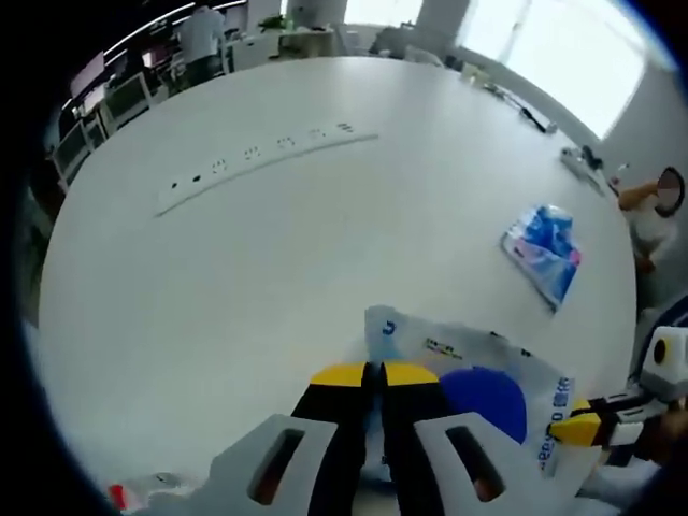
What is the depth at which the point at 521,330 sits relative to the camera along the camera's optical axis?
167mm

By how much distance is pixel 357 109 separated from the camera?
306 mm

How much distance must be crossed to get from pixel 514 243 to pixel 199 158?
1.278ft

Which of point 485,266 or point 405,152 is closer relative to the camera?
point 485,266

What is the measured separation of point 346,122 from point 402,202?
0.170m

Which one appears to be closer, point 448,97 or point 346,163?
point 346,163

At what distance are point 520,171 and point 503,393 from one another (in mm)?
364

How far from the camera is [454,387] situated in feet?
0.400

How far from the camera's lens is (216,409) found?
106 mm

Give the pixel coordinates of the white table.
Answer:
[269,278]

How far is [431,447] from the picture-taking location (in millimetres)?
45

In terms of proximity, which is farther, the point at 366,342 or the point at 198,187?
the point at 198,187

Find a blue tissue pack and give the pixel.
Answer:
(543, 253)

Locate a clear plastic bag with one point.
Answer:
(463,349)

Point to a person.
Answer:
(650,216)

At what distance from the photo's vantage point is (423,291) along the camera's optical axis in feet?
0.561

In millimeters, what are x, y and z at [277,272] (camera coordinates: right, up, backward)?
(-65, -5, -160)

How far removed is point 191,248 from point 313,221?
4.47 inches

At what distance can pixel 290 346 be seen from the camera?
13.7 cm

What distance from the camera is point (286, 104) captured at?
0.963ft

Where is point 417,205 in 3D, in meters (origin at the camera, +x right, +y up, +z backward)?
(0.050, 0.058, -0.214)
